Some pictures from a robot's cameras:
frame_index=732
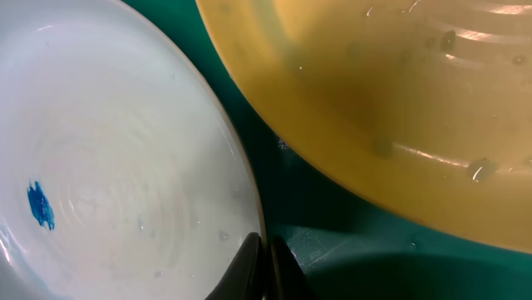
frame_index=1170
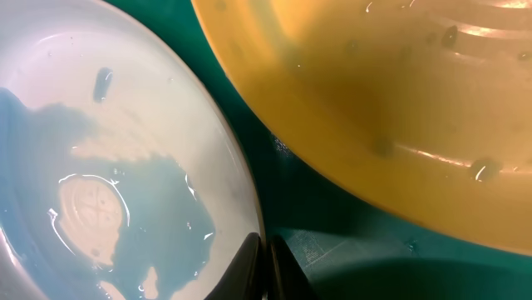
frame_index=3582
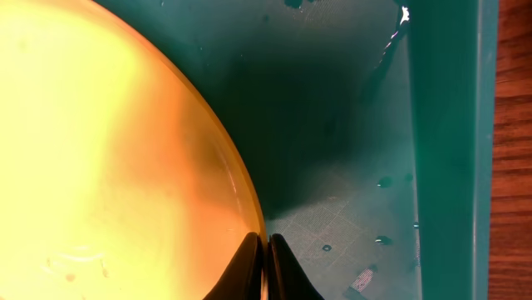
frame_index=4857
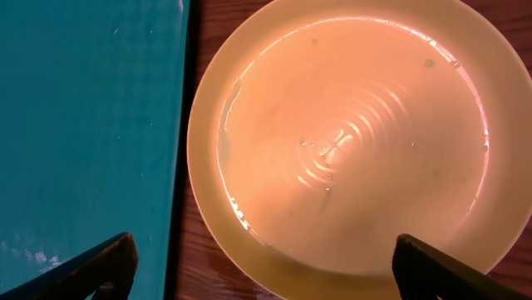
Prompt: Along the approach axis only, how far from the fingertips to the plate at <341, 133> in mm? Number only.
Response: 84

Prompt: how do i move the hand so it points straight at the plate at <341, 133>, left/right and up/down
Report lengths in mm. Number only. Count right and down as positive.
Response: [47, -11]

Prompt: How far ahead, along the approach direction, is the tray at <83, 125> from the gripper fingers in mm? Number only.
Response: 154

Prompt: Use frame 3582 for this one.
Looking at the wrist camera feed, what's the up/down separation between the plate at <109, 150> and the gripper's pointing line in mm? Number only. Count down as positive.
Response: -28

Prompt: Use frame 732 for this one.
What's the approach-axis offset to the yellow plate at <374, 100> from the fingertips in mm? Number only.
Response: 12

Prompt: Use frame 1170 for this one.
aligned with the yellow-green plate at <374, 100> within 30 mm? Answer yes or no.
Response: no

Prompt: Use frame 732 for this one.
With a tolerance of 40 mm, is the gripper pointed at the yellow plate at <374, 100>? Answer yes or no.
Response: no

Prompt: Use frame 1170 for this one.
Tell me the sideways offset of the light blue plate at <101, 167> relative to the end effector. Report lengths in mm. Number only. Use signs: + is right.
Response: -73

